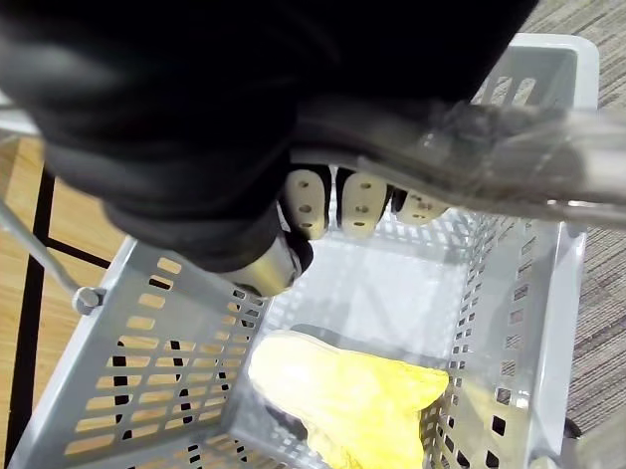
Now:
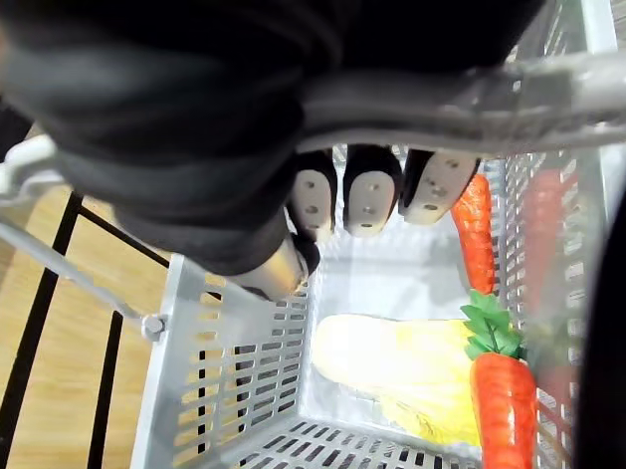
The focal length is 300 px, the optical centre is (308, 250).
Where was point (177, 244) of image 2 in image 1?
on the gripper
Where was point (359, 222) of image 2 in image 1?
moved
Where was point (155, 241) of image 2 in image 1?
on the gripper
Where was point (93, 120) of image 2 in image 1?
on the gripper
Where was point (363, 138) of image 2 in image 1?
on the gripper
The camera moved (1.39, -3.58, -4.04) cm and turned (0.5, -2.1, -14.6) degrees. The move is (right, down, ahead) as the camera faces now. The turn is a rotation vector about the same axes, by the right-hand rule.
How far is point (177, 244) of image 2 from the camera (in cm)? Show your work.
In image 1: it moves with the camera, so can't triangulate
Depth by eye ≈ 6.9 cm
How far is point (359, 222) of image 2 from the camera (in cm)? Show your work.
In image 1: it moved, so can't triangulate
Depth by eye ≈ 10.8 cm
